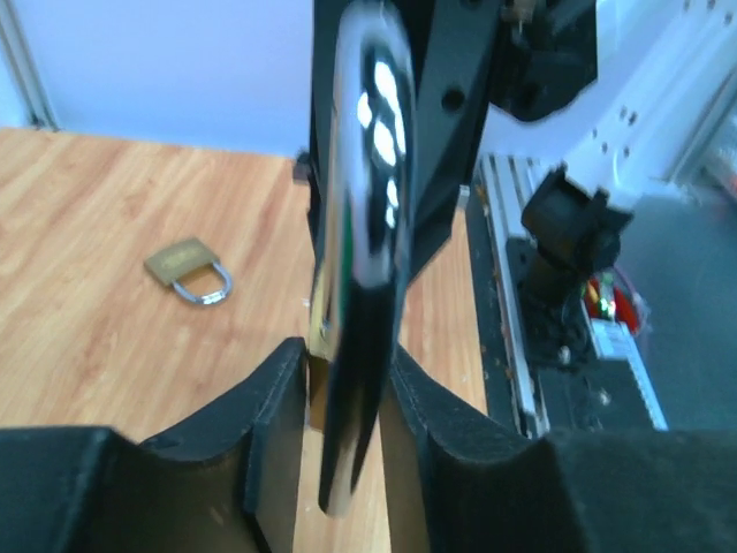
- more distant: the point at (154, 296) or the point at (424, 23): the point at (154, 296)
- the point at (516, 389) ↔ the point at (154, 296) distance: 37.7 cm
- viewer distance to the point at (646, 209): 72.0 cm
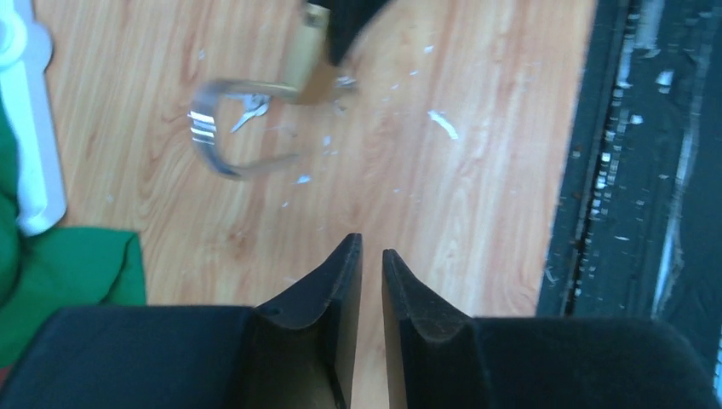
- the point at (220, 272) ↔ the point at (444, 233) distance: 20.8 cm
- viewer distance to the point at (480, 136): 32.8 cm
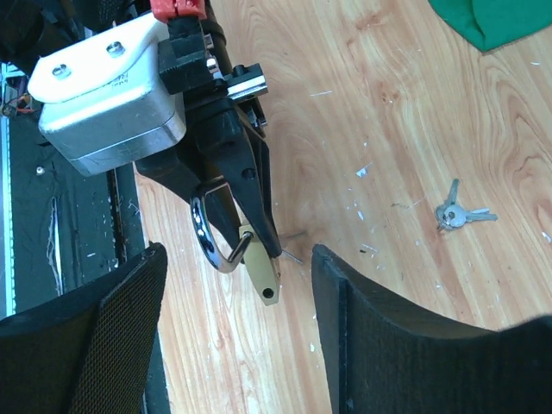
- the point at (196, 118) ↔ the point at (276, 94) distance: 24.0 cm
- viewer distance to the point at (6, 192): 39.9 cm
